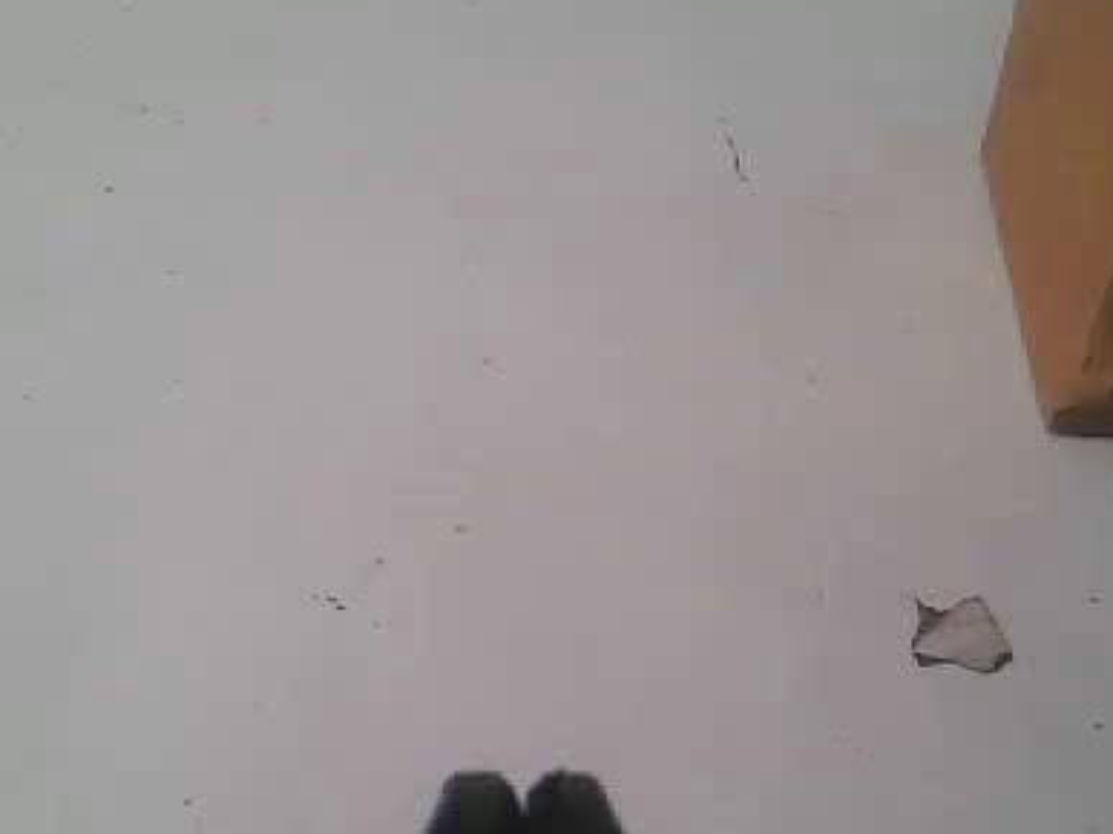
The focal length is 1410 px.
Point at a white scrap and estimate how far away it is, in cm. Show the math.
Pixel: (962, 634)
Endpoints: (913, 635), (1005, 635)
Size in pixels = 1005 - 913 = 92 px
True size ≈ 1.9 cm
Distance = focal length * true size / size in pixels = 1410 * 1.9 / 92 = 29.1 cm
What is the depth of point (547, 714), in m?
0.29
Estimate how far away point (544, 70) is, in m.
0.53
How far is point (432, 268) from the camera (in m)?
0.43
